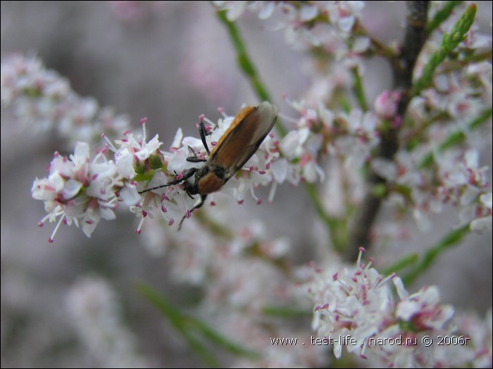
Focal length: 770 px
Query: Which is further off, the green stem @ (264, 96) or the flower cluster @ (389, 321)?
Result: The green stem is deeper.
